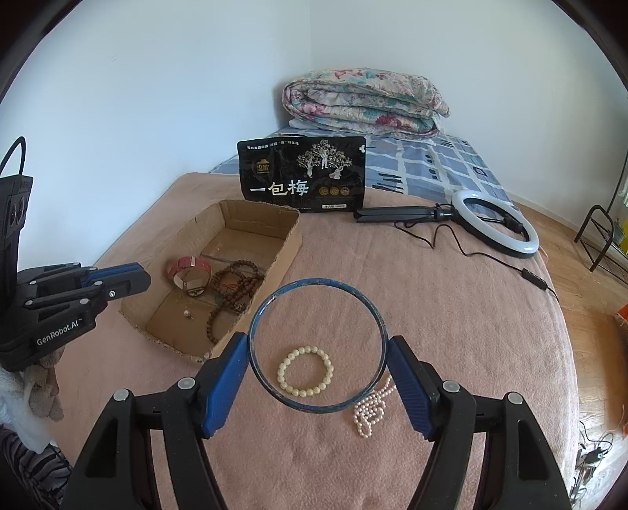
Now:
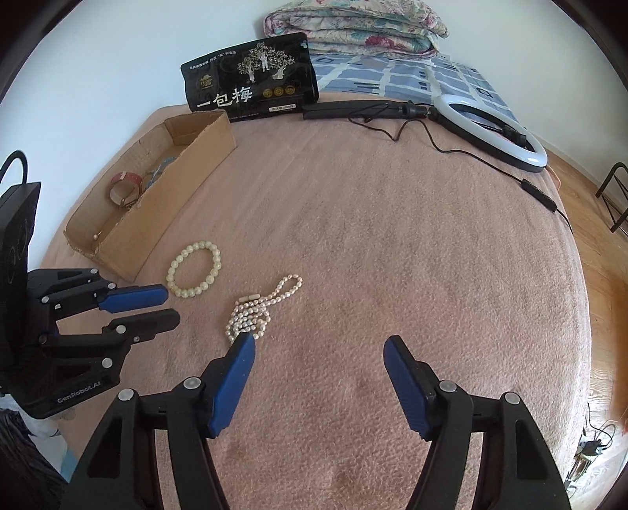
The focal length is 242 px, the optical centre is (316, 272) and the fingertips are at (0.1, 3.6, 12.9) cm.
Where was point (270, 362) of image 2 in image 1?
[390, 435]
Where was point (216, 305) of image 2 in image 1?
[336, 401]
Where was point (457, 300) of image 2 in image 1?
[492, 373]
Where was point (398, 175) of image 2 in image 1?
[443, 283]
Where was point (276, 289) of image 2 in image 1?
[385, 384]
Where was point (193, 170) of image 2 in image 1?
[279, 273]
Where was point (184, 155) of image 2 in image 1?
[279, 259]
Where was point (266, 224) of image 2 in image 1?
[360, 330]
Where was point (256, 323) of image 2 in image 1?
[376, 410]
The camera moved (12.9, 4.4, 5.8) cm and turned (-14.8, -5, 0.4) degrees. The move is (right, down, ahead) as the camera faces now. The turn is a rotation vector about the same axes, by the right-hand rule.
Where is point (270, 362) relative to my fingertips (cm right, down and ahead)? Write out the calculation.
Match in image 1: (390, 435)
Lens distortion: too large to triangulate
Depth by eye: about 16.8 cm
Right of the camera: about -3.4 cm
Down from the camera: about 6.6 cm
Offset = (right, down, depth) - fingertips = (-3.4, 6.6, 16.8) - (0.1, 3.6, 12.9) = (-3.5, 3.0, 3.9) cm
Between the fingers? no
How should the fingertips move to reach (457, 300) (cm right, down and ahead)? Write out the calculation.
Match in image 1: (492, 373)
Lens distortion: too large to triangulate
Depth by eye: about 17.5 cm
Right of the camera: about 11.7 cm
Down from the camera: about 2.3 cm
Offset = (right, down, depth) - fingertips = (11.7, 2.3, 17.5) - (0.1, 3.6, 12.9) = (11.6, -1.3, 4.6) cm
Between the fingers? no
